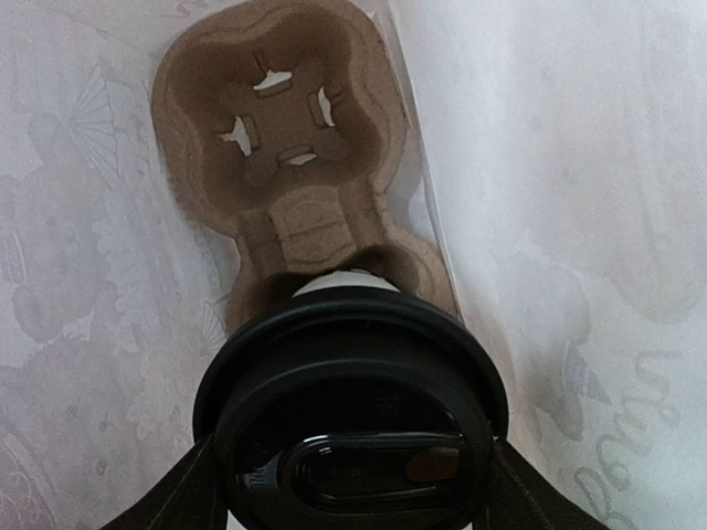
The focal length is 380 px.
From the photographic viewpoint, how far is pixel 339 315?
8.5cm

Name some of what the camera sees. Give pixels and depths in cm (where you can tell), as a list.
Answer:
- takeout coffee cup [351, 410]: 7.5 cm
- brown cardboard cup carrier [282, 145]

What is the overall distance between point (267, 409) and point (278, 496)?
2.3 cm

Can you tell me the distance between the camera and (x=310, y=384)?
0.074 m

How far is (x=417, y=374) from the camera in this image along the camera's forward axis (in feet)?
0.242

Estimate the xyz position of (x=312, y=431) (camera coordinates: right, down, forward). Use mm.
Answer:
(-7, 36, 75)

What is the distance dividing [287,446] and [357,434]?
1.5 cm

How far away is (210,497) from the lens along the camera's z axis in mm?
74

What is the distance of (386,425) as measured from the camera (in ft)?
0.246

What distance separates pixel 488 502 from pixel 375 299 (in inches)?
2.24

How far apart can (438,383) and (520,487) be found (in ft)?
0.095

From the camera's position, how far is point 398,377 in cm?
7.4

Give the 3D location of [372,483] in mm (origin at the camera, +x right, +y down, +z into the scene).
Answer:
(6, 50, 77)

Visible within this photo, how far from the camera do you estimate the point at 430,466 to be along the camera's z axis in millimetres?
75

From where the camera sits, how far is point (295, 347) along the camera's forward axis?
0.263 ft
